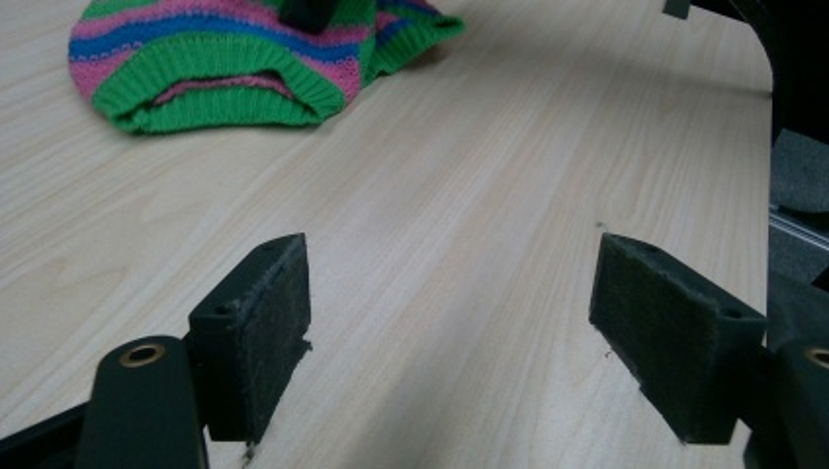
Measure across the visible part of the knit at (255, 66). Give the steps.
Real span ≈ 17.1 cm
Edge pixels: (69, 66), (401, 66)
Span in pixels = 401 - 69 = 332 px
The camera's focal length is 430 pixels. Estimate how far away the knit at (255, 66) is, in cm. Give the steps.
Depth = focal length × real span / span in pixels = 430 × 17.1 / 332 = 22.1 cm
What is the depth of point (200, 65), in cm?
20.9
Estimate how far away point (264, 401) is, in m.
0.074
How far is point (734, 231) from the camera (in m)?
0.215
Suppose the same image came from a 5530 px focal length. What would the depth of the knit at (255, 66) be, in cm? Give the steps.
Depth = focal length × real span / span in pixels = 5530 × 17.1 / 332 = 284.8 cm
